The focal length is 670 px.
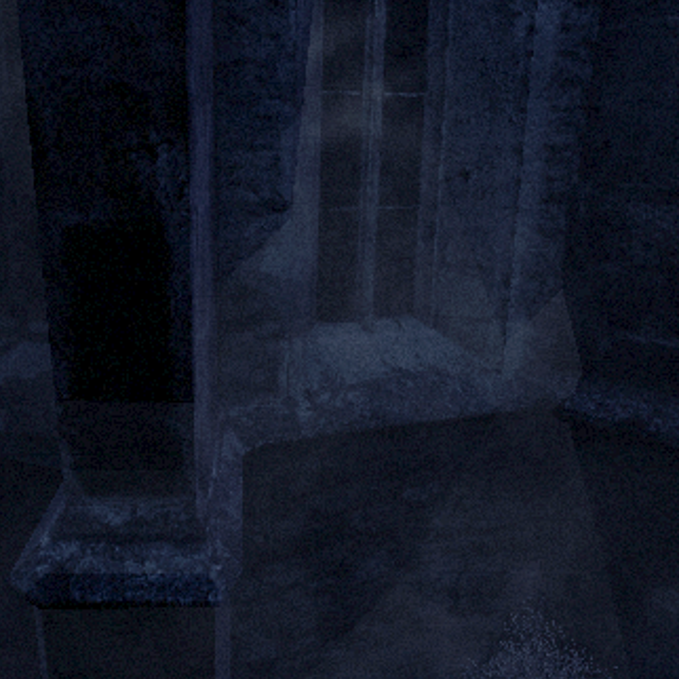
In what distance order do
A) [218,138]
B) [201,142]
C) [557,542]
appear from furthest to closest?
[557,542], [218,138], [201,142]

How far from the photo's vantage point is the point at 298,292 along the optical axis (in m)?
3.83

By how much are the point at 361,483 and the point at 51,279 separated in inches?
90.6

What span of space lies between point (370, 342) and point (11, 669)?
2.98 m

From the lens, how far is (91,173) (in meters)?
2.06

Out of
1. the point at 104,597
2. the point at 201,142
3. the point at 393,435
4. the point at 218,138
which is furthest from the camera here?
the point at 393,435

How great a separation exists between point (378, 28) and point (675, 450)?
2855 millimetres

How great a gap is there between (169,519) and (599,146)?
3.20 meters

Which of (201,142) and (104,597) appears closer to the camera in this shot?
(104,597)

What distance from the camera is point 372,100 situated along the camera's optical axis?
412 cm

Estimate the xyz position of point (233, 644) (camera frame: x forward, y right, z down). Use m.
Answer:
(3.74, -0.62, 1.76)

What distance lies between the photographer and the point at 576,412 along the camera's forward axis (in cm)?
424

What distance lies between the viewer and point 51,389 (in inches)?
151

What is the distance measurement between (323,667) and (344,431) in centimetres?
150

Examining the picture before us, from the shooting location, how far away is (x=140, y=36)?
2.00 metres

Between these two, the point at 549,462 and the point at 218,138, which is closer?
the point at 218,138

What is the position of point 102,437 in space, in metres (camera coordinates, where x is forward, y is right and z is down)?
(2.26, -0.84, 0.35)

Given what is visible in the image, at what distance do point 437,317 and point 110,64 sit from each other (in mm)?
2869

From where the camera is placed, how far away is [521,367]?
14.4 ft

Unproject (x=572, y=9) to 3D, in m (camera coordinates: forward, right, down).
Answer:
(3.96, 1.20, -1.75)

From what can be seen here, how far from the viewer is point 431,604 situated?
13.9 feet

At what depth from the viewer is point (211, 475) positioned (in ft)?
9.32

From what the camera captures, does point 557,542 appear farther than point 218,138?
Yes
